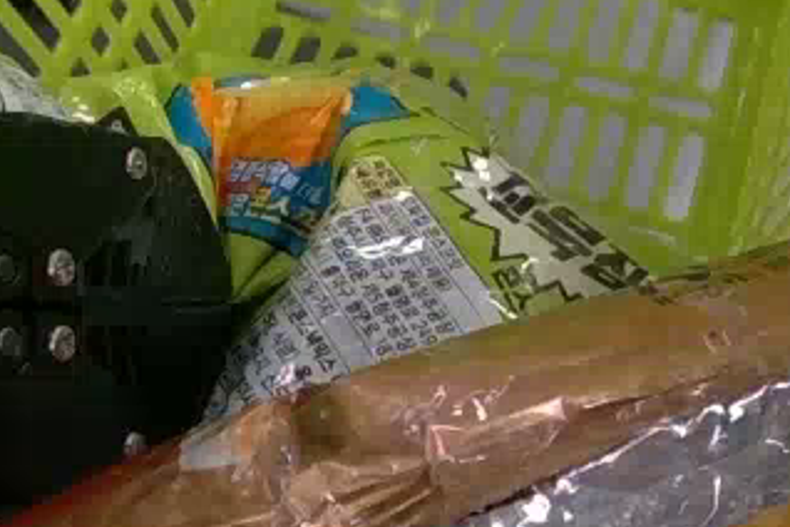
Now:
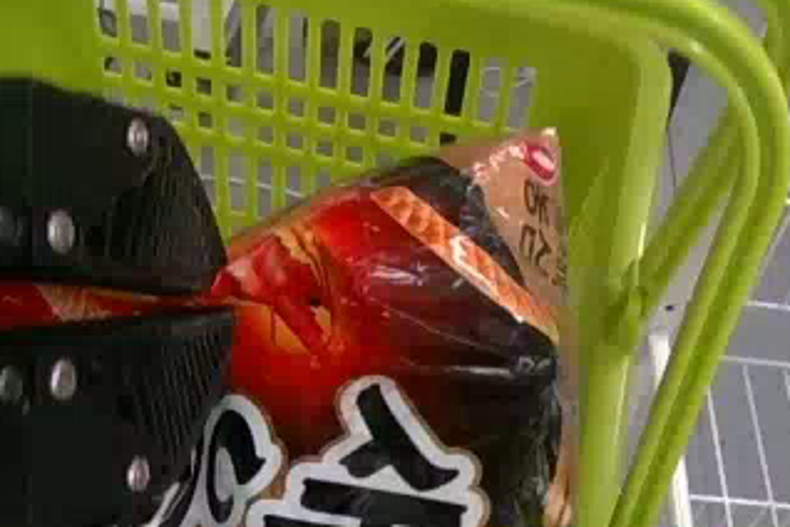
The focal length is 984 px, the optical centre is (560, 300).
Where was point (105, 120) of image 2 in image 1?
on the gripper
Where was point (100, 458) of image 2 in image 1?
on the gripper
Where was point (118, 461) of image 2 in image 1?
on the gripper
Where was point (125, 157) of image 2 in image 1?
on the gripper
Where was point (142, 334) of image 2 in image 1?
on the gripper
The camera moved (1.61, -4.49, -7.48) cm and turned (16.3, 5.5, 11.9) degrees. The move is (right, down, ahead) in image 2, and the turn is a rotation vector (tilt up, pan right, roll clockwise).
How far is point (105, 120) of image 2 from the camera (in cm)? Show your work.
Same point in image 1: it moves with the camera, so can't triangulate
Depth by eye ≈ 13.3 cm
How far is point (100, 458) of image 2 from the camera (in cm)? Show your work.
Same point in image 1: it moves with the camera, so can't triangulate
Depth by eye ≈ 13.6 cm
